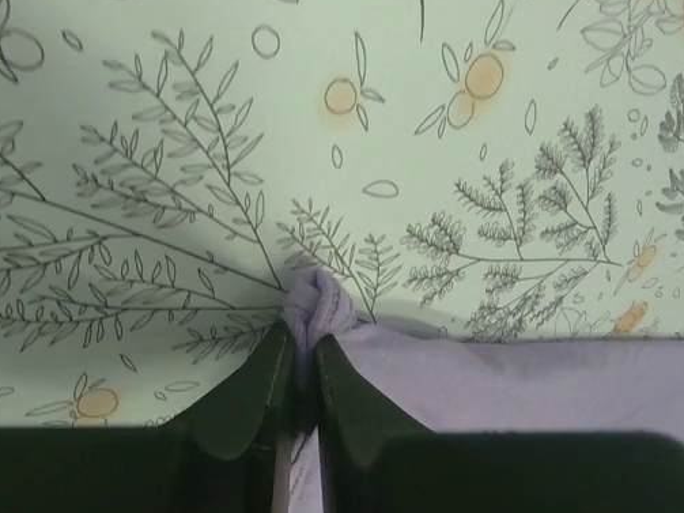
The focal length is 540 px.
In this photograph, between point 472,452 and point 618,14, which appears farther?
point 618,14

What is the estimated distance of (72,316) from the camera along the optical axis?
0.383ft

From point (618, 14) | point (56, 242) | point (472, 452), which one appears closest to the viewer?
point (472, 452)

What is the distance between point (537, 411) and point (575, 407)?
0.031m

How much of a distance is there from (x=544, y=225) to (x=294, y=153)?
0.102 metres

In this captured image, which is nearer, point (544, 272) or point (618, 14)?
point (618, 14)

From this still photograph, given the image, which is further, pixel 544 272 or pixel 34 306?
pixel 544 272

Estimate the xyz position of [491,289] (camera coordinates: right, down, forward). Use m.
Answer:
(0.052, 0.012, 0.190)

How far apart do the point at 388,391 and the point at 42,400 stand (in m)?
0.108

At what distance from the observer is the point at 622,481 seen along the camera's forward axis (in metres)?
0.031

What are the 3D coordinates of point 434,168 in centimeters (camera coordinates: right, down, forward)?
(2.5, -2.4, 14.8)

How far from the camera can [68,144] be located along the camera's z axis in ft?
0.325

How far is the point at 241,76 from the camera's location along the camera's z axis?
0.110 meters

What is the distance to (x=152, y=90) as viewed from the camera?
4.03 inches

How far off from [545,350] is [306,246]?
13.7 cm

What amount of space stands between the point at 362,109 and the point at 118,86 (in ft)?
0.181

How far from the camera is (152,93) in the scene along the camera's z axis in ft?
0.336

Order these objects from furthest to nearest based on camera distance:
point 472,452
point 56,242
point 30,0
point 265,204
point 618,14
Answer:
point 618,14, point 265,204, point 56,242, point 30,0, point 472,452

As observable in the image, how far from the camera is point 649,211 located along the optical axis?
216mm

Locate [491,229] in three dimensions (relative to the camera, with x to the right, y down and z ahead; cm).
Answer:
(4.7, -0.9, 17.4)

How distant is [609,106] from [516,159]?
0.037m

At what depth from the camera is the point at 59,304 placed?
114 millimetres

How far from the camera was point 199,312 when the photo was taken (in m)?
0.134
